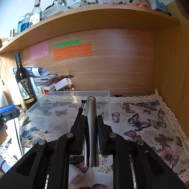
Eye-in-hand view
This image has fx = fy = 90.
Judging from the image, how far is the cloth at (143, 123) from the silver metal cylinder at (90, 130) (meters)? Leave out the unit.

0.234

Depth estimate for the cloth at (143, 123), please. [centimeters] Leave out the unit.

25.1

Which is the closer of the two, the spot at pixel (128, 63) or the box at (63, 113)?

box at (63, 113)

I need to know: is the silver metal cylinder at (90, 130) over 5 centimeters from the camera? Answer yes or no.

Yes

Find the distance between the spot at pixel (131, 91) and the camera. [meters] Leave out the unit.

0.447

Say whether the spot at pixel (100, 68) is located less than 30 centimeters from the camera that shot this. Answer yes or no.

No

